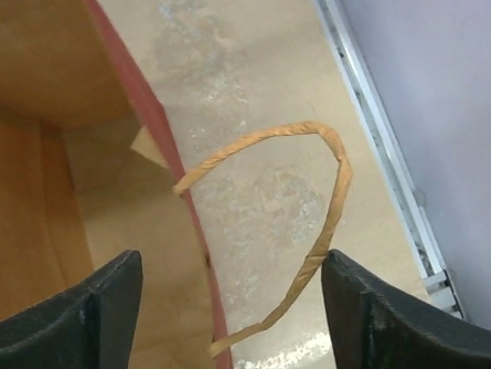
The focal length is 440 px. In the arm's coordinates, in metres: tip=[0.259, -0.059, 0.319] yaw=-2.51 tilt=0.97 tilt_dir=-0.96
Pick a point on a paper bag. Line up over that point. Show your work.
Paper bag: at (14, 101)
Going straight down, the gripper lands at: (225, 249)
Offset right in the image ≈ -0.162 m
Offset up in the image ≈ 0.115 m
Image right, in the arm's axes = (cos(yaw), sin(yaw)) = (cos(-2.51), sin(-2.51)) = (-0.807, -0.590)
Image up, in the arm's axes = (-sin(yaw), cos(yaw)) = (0.590, -0.807)
Move = offset right · image right + offset up · image up = -0.162 · (-0.807, -0.590) + 0.115 · (0.590, -0.807) = (0.199, 0.003) m
Goal = tip + move = (0.259, -0.059) + (0.199, 0.003) = (0.458, -0.056) m
Length of the move = √(0.199² + 0.003²) = 0.199 m
Lined up to begin with (within 0.02 m)? 0.199 ≥ 0.02, so no
